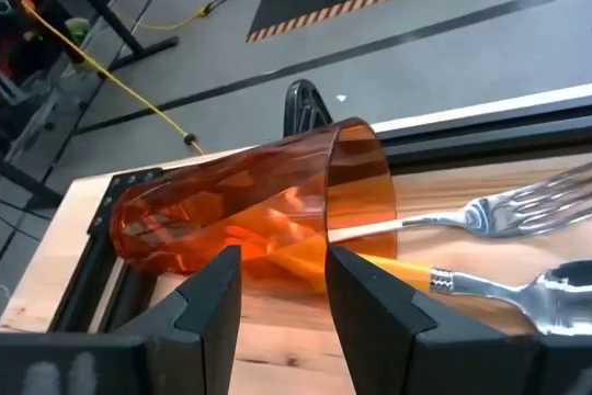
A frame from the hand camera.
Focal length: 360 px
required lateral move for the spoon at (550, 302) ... right
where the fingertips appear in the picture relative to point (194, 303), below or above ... above
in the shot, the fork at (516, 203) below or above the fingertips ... above
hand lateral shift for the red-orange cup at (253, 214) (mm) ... 11 to the left
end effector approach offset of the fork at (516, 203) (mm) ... 68
